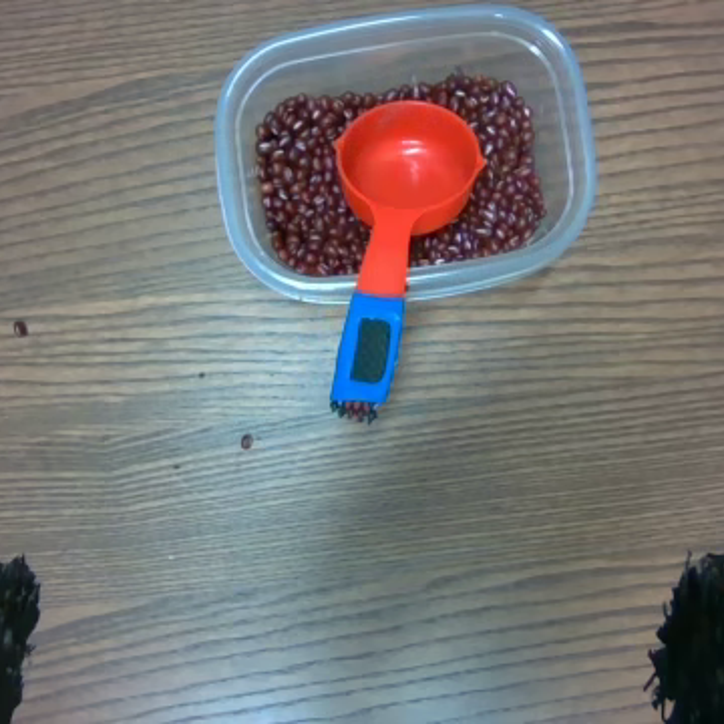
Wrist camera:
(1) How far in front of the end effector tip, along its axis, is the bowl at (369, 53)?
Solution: About 0.247 meters, forward only.
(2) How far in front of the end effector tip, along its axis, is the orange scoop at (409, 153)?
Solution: About 0.257 meters, forward only.
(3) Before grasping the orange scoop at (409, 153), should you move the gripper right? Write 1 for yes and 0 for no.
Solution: 1
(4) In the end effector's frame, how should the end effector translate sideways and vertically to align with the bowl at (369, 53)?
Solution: It's 0.004 meters right and 0.075 meters up.
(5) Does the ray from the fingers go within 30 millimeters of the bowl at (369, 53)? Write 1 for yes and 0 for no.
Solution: 0
